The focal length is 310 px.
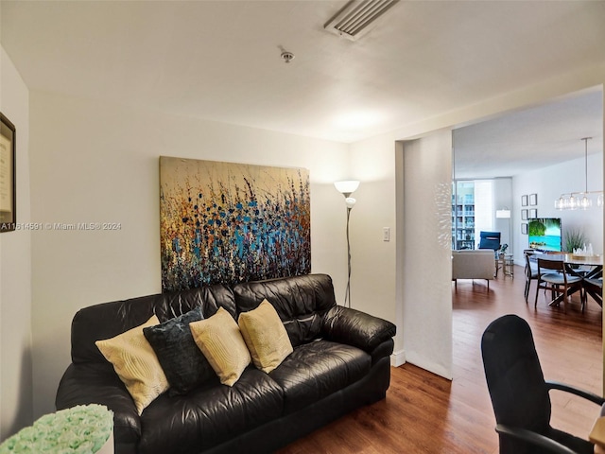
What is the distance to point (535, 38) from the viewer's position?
1552mm

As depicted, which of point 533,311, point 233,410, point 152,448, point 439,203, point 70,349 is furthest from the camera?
point 533,311

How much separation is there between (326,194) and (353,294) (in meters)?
1.22

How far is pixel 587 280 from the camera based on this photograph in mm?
4562

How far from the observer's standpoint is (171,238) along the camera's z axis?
255 cm

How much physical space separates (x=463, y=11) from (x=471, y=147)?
4064 millimetres

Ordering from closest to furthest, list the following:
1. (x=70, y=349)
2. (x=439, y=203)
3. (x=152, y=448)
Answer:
(x=152, y=448)
(x=70, y=349)
(x=439, y=203)

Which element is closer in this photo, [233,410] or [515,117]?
[233,410]

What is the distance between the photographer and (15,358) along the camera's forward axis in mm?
1693

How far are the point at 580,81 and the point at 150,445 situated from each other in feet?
10.4

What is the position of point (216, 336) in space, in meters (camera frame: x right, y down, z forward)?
(-0.58, 0.73, 2.05)

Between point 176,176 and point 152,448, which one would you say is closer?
point 152,448

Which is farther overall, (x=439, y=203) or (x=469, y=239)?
(x=469, y=239)

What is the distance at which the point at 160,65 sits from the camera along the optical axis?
5.84 ft

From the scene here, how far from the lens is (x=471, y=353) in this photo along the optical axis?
3.44m

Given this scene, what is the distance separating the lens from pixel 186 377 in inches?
73.7

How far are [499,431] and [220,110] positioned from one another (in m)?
2.65

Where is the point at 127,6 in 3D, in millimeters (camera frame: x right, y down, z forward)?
(-731, -920, 1281)

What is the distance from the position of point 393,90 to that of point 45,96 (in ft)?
7.86

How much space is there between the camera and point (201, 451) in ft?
5.41

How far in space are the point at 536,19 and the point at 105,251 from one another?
2938 millimetres

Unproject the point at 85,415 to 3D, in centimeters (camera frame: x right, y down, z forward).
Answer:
(-77, 67, 109)

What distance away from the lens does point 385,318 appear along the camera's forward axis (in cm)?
325
